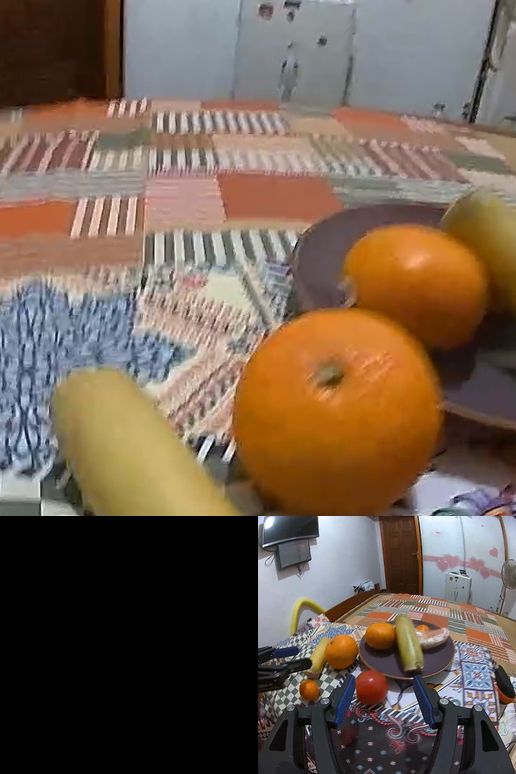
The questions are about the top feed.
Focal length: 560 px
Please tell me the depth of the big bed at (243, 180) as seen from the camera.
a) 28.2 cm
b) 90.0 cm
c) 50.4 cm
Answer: b
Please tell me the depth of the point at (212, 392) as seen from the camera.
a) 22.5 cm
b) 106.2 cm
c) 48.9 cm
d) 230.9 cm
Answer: a
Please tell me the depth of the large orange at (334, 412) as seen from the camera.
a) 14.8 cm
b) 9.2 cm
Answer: a
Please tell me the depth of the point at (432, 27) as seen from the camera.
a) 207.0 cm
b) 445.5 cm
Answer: a
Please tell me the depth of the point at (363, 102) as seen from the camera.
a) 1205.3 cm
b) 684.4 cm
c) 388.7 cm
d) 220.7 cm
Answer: d
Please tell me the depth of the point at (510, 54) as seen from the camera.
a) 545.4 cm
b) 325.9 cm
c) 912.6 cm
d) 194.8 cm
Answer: d
